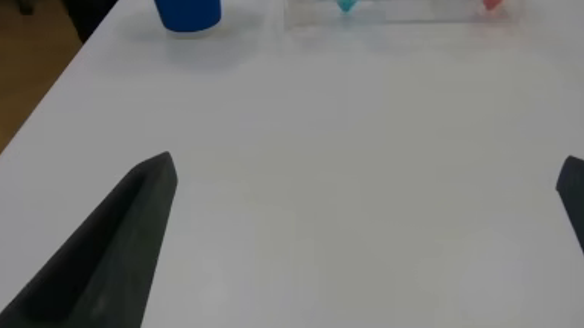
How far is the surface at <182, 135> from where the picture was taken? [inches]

15.0 in

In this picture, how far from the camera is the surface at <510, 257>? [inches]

10.7 in

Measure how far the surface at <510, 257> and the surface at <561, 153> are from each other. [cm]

11.1 cm

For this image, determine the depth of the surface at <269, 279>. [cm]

27.4 cm

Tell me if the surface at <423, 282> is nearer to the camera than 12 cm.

no

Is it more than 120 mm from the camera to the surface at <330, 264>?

yes

